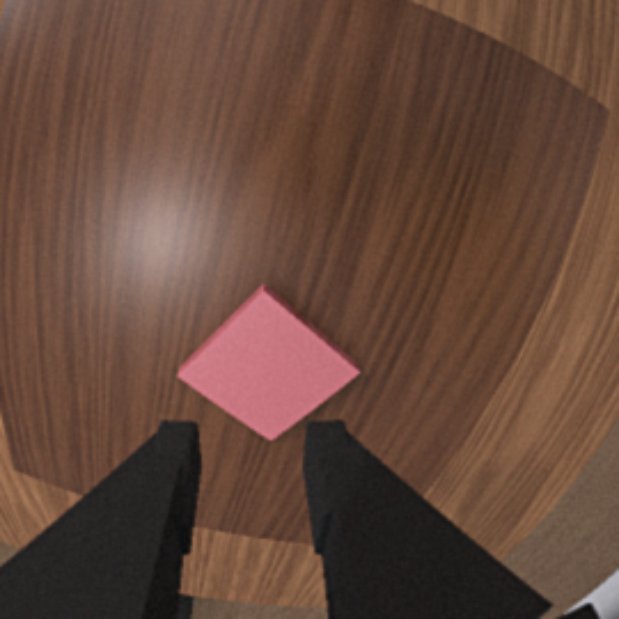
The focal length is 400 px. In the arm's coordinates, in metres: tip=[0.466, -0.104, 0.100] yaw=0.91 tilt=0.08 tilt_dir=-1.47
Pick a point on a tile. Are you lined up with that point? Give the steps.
Tile: at (269, 365)
Spot straight below the gripper: (266, 259)
Gap right in the picture ≈ 0.003 m
Gap up in the picture ≈ -0.054 m
Picture right, in the arm's axes = (cos(yaw), sin(yaw)) = (cos(0.91), sin(0.91)) = (0.614, 0.790)
Picture up, in the arm's axes = (-sin(yaw), cos(yaw)) = (-0.790, 0.614)
Move = gap right * picture right + gap up * picture up = 0.003 * (0.614, 0.790) + (-0.054) * (-0.790, 0.614) = (0.045, -0.031) m
Target = tip + move = (0.466, -0.104) + (0.045, -0.031) = (0.511, -0.135) m
Distance to move = sqrt(0.045^2 + (-0.031)^2) = 0.055 m
Lined up (within 0.02 m)? 0.055 >= 0.02, so no
